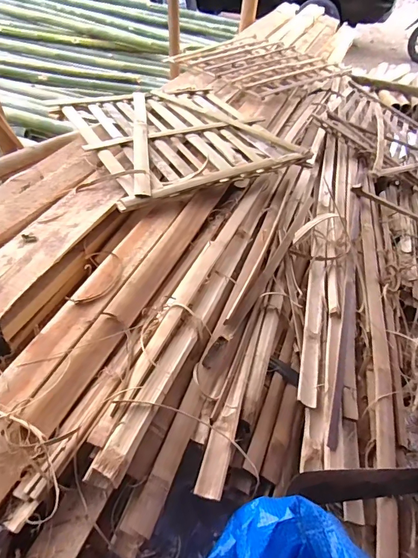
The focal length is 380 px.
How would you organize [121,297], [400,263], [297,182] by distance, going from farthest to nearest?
[297,182]
[400,263]
[121,297]

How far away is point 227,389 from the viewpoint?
58.2cm

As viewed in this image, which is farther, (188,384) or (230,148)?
(230,148)

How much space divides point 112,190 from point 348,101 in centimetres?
94.9

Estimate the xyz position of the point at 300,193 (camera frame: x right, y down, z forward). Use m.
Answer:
(0.228, -0.211, 0.953)

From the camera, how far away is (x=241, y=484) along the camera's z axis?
1.762 ft

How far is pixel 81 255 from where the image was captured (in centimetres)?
70.9

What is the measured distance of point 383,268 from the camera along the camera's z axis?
0.862m

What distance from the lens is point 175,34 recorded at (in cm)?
148.1

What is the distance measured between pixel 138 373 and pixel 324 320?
1.199 feet

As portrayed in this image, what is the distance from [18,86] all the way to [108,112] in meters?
1.855

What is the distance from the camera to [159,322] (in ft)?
1.969

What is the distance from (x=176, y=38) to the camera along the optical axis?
1.481m

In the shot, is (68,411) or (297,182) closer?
(68,411)

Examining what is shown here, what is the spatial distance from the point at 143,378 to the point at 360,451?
0.359 metres

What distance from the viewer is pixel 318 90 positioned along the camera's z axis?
1.360 meters

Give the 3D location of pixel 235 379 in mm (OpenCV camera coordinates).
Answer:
(41, 154, 592)

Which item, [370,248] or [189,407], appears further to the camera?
[370,248]

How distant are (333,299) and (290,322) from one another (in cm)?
10.2

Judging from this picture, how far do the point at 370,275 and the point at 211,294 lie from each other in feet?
1.251

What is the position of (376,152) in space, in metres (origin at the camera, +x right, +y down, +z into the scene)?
(0.472, -0.357, 1.081)

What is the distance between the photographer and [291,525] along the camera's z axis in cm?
38.9

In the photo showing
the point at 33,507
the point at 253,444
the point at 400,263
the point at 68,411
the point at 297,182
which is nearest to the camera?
the point at 33,507
